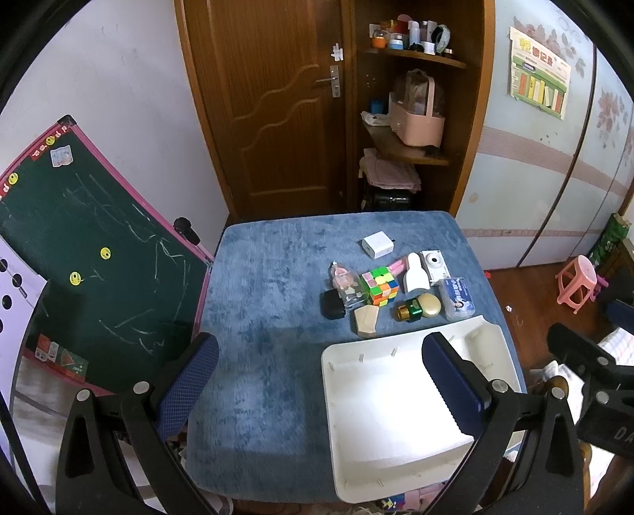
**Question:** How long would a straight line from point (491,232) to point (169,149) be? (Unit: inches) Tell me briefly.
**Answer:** My estimate is 63.8in.

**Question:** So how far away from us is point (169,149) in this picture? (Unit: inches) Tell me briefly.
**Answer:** 34.3in.

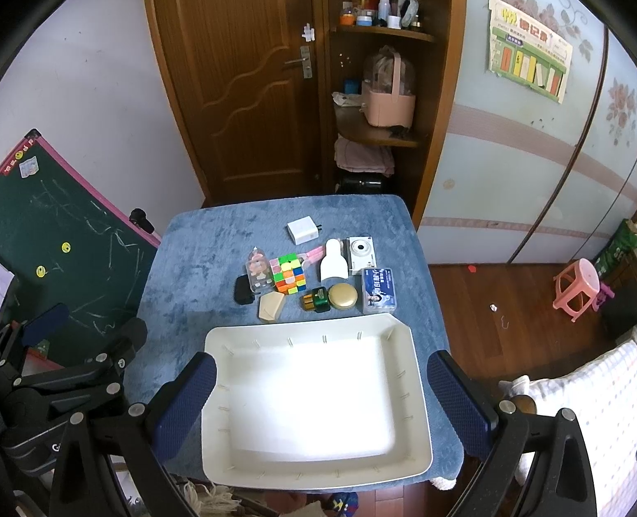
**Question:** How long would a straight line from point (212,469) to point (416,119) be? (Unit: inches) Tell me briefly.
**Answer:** My estimate is 43.4in.

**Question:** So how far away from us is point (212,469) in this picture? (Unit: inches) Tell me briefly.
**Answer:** 9.5in.

